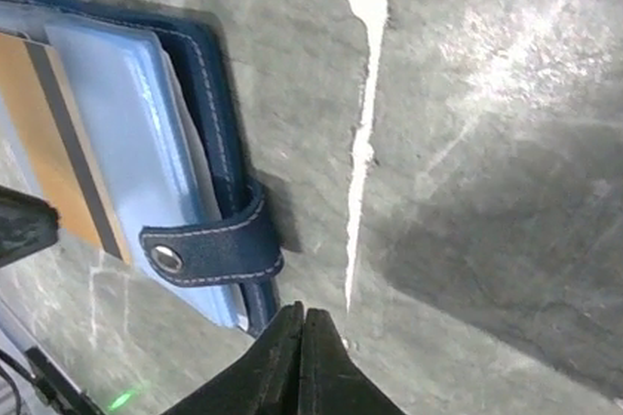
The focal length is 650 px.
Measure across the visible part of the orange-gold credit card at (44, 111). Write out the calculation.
True span: about 8.6 cm
Edges: (11, 35), (104, 249)
Span in the image = sqrt((104 - 11)^2 + (249 - 35)^2) = 233 px
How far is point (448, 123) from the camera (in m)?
0.12
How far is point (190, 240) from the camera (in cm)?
17.4
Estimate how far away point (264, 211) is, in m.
0.17
